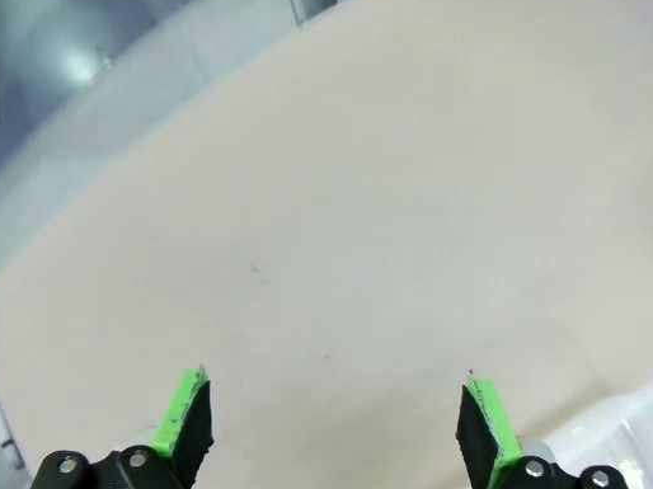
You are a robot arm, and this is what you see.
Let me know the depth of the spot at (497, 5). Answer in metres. 0.385 m, roughly.
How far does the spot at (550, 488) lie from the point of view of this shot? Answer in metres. About 0.090 m.
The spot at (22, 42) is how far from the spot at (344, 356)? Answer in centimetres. About 212.0 cm.
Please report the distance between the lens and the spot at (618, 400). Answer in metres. The spot at (618, 400) sits about 0.297 m away.
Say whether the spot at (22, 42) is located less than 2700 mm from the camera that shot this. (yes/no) yes
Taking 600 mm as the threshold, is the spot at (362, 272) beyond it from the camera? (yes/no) no
